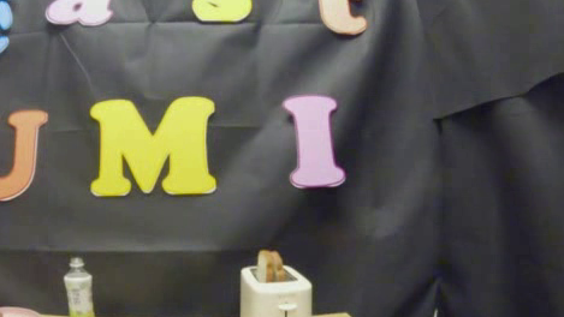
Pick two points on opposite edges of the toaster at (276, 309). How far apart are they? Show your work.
Actual size ≈ 13.7 cm
Opposite edges: (241, 309), (310, 309)
Size in the image = 310 - 241 = 69 px
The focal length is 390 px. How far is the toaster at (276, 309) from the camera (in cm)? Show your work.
Distance = focal length × actual size / size in the image = 390 × 13.7 / 69 = 77.4 cm
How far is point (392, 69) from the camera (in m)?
1.095
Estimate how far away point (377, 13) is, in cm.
108.0
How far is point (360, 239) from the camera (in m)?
1.096
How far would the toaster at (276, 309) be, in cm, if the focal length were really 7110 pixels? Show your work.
Distance = focal length × actual size / size in the image = 7110 × 13.7 / 69 = 1411.7 cm
